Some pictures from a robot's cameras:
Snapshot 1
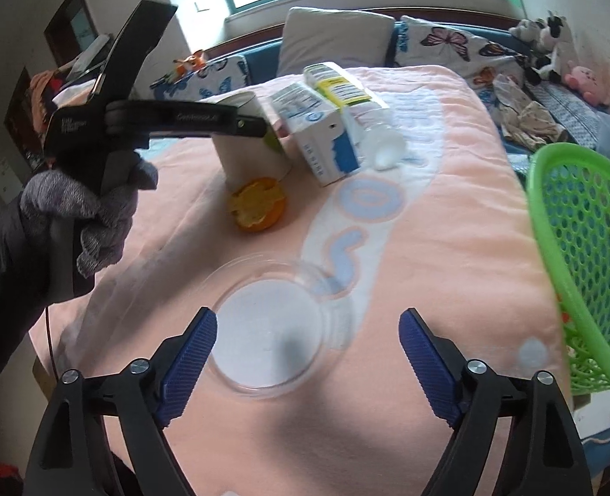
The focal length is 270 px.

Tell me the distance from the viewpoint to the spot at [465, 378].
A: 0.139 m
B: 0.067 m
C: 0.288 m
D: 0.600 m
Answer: B
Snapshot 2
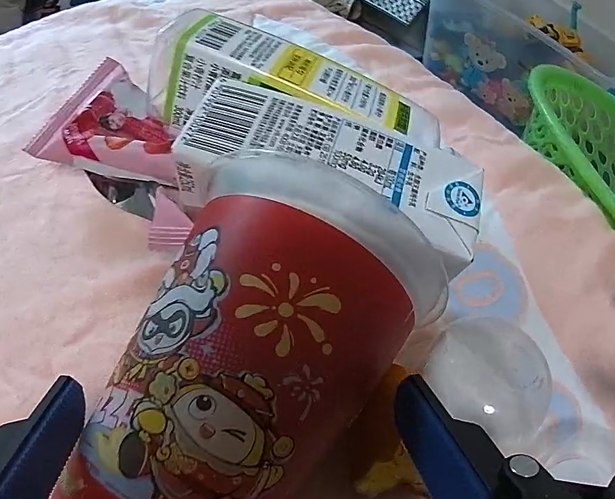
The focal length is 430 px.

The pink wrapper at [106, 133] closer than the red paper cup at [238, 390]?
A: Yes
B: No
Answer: B
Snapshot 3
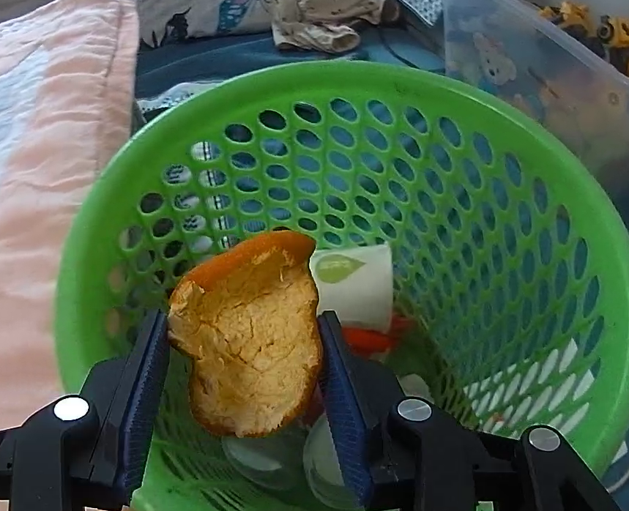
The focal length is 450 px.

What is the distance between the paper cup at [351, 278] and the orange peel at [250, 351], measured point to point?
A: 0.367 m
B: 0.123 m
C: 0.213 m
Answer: C
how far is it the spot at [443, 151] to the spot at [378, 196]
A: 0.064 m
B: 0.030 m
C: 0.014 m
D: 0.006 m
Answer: A
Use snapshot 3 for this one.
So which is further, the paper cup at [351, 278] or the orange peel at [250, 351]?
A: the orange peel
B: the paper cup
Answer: B
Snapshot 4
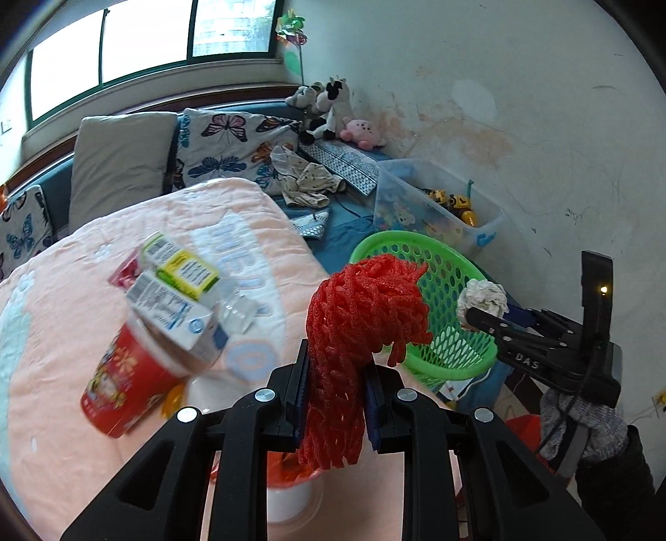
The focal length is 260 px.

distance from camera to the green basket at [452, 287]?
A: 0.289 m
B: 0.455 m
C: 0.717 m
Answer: B
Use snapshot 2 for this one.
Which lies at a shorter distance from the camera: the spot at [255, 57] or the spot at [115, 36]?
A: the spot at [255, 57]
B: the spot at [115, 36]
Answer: A
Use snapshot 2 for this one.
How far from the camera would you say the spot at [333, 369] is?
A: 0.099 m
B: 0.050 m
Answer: A
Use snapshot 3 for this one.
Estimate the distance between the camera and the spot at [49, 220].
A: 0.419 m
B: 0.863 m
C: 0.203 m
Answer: C
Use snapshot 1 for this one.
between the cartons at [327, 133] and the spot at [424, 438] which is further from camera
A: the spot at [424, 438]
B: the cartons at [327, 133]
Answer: B
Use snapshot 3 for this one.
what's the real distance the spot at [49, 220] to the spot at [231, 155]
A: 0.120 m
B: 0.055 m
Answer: A
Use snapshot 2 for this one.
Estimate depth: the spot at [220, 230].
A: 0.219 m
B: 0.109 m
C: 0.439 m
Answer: B
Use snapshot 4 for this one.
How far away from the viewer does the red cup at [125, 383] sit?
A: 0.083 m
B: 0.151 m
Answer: B
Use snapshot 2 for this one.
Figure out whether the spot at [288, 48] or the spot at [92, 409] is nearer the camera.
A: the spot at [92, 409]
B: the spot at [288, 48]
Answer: A
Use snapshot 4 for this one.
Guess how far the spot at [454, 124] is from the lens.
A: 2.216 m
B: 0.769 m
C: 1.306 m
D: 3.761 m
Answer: B
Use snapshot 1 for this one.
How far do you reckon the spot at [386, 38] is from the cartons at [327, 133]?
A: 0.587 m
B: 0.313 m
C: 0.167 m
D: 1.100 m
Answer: D
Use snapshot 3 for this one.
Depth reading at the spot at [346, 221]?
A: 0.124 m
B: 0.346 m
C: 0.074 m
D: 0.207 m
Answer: B
